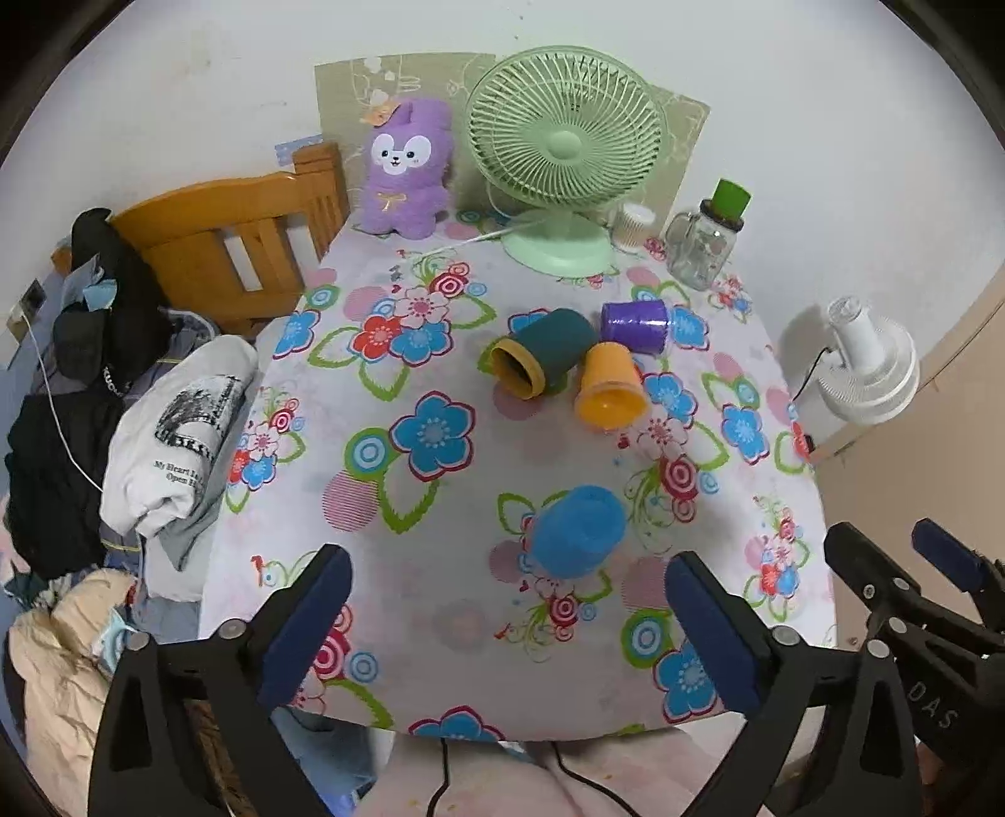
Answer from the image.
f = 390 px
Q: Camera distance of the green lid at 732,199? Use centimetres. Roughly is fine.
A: 40 centimetres
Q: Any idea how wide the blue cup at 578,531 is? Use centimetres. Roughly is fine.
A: 6 centimetres
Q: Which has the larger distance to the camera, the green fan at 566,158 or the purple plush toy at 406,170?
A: the purple plush toy
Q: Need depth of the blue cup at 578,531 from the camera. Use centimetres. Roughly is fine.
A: 26 centimetres
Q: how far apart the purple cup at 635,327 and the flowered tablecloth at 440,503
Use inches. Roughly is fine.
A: 11 inches
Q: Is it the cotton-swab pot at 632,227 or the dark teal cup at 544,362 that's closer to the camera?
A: the dark teal cup
